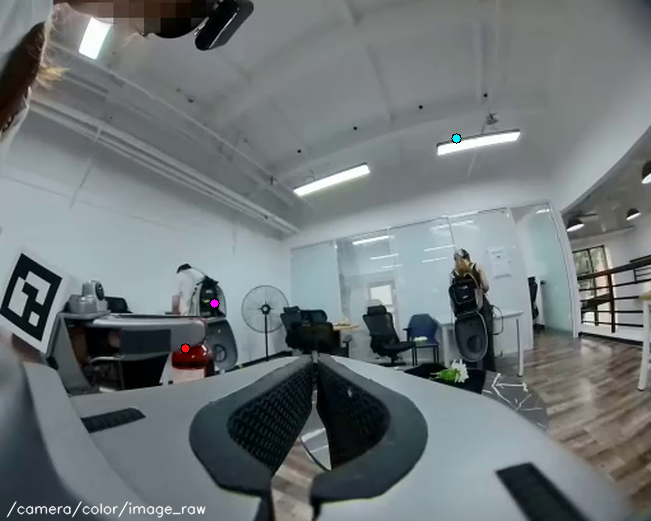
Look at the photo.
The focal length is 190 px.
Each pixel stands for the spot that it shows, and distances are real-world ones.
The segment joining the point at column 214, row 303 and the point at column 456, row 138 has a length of 13.9 ft.
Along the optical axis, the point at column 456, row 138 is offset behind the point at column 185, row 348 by 8.1 ft.
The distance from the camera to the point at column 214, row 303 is 5.2 ft.
